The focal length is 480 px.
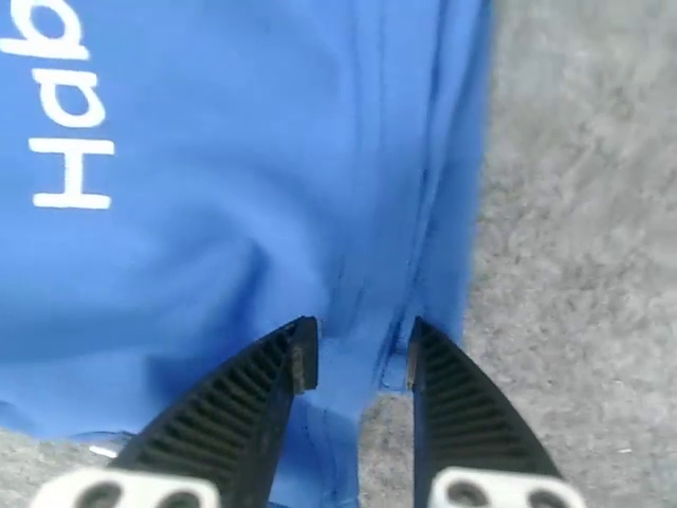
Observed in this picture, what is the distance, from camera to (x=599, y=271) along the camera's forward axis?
0.128m

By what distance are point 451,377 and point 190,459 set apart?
5.5 cm

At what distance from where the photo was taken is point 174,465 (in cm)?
7.9

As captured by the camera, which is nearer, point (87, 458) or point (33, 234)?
point (33, 234)

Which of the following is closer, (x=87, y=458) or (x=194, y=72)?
(x=194, y=72)

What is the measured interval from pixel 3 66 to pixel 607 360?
17.5 cm

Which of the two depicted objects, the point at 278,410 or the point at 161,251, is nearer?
the point at 278,410

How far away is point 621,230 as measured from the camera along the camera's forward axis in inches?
4.80

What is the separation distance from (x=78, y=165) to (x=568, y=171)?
119mm

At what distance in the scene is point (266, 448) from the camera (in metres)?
0.094

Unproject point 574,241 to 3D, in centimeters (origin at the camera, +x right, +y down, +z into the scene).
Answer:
(5.8, -0.3, 12.4)

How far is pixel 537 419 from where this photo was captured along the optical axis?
153 mm

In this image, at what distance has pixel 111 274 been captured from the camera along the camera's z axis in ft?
0.417

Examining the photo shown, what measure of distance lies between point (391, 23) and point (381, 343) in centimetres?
8.0

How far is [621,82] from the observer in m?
0.106

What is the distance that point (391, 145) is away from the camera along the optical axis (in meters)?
0.110

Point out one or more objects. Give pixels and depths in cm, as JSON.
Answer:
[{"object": "shirt", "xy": [232, 159], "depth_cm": 11.5}]

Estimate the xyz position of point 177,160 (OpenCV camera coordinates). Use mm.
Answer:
(-42, -23, 115)
